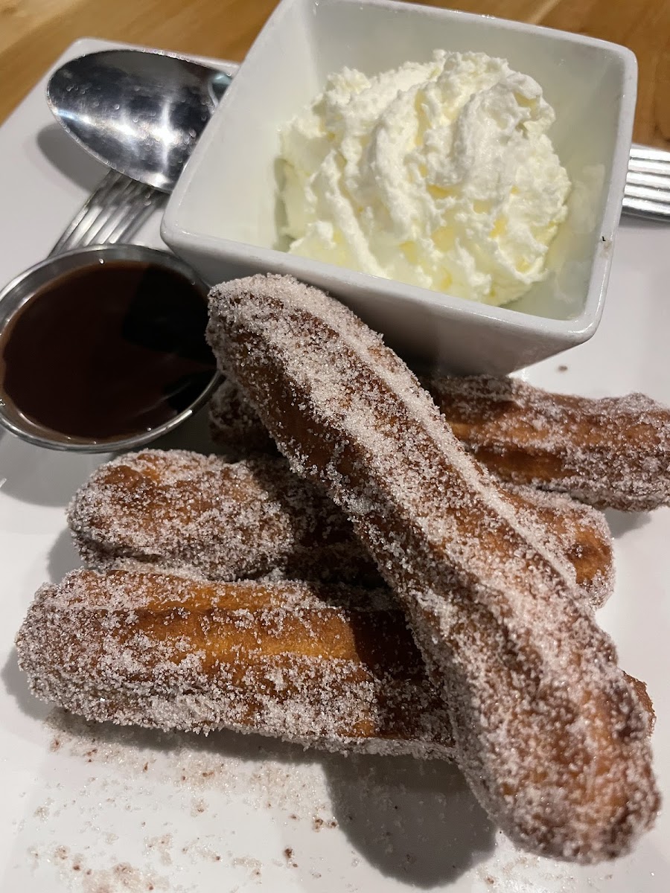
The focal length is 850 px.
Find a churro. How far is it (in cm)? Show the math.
Position in the image: (236, 661)
Edge pixels: (21, 629), (651, 714)
Size in the image = √((651 - 21)² + (714 - 629)²) = 636 px
Actual size ≈ 12.1 cm
Distance from the camera = focal length × actual size / size in the image = 850 × 12.1 / 636 = 16.2 cm
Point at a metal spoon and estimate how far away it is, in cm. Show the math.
Position in the image: (135, 109)
Edge pixels: (46, 94), (207, 120)
Size in the image = √((207 - 46)² + (120 - 94)²) = 163 px
Actual size ≈ 4.8 cm
Distance from the camera = focal length × actual size / size in the image = 850 × 4.8 / 163 = 25.0 cm
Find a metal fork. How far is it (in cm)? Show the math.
Position in the image: (110, 213)
Edge pixels: (48, 255), (151, 187)
Size in the image = √((151 - 48)² + (255 - 187)²) = 123 px
Actual size ≈ 3.5 cm
Distance from the camera = focal length × actual size / size in the image = 850 × 3.5 / 123 = 24.2 cm
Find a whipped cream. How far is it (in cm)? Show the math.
Position in the image: (428, 175)
Edge pixels: (283, 160), (567, 192)
Size in the image = √((567 - 283)² + (192 - 160)²) = 286 px
Actual size ≈ 6.2 cm
Distance from the camera = focal length × actual size / size in the image = 850 × 6.2 / 286 = 18.4 cm
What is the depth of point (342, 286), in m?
0.17
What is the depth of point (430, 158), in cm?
18.1
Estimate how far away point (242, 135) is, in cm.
18.6
